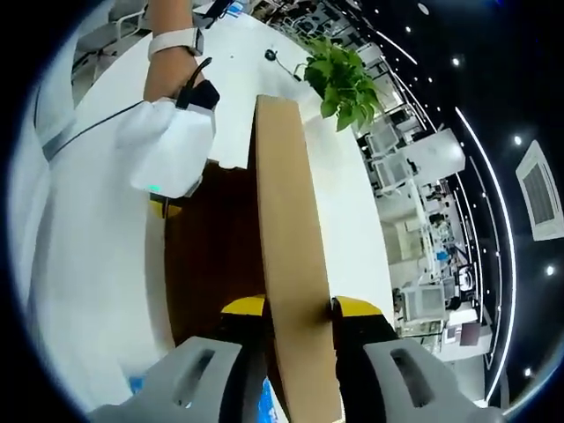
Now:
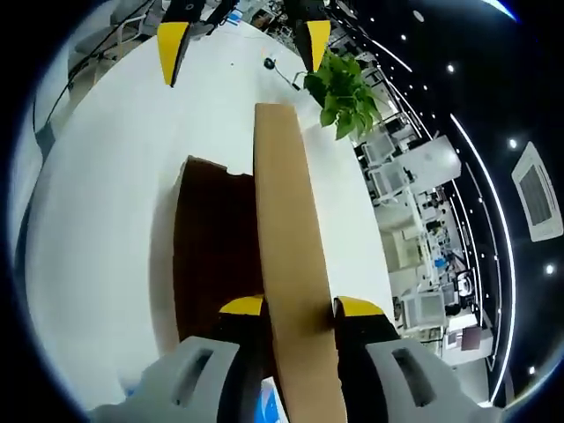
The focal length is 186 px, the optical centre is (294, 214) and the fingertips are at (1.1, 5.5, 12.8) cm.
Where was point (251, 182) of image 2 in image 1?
[251, 179]
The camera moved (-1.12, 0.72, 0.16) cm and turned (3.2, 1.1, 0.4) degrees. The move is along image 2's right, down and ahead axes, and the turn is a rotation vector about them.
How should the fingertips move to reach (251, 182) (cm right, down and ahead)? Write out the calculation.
In image 1: (251, 179)
Lens distortion: small
Without the rotation = (251, 179) rotated by (-3.2, -1.1, -0.4) degrees = (247, 190)
Disparity in y = 190 - 182 = 8 px, too small to triangulate
Depth ~ 27.2 cm
Right of the camera ~ -6.5 cm
Down from the camera ~ -4.7 cm
Offset = (right, down, depth) - fingertips = (-6.5, -4.7, 27.2) - (1.1, 5.5, 12.8) = (-7.6, -10.2, 14.4) cm
Would closing now pinch that exact spot? no
